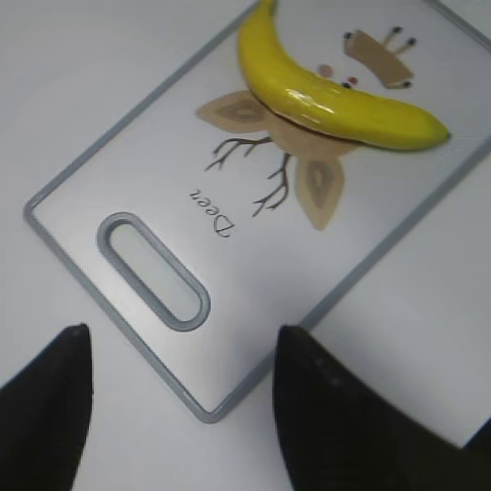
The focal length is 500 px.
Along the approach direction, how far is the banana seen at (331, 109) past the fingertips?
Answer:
Looks like 27.3 centimetres.
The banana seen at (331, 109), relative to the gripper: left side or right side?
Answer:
Right, as far as I can tell.
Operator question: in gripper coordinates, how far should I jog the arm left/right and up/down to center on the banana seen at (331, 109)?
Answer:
Shift 11.2 centimetres to the right and 2.6 centimetres up.
